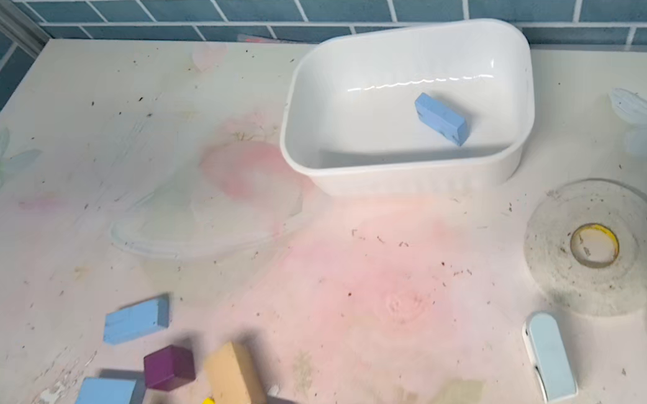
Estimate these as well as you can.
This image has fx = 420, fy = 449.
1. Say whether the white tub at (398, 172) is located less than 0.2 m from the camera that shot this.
No
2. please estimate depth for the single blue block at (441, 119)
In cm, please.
Around 44.0 cm.
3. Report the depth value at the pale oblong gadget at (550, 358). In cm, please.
Maybe 28.0 cm.
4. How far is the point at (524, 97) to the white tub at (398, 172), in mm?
Somewhere around 146 mm.
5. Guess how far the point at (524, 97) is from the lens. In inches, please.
I'd estimate 15.4 in.
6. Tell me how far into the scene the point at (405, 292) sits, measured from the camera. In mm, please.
The depth is 390 mm.
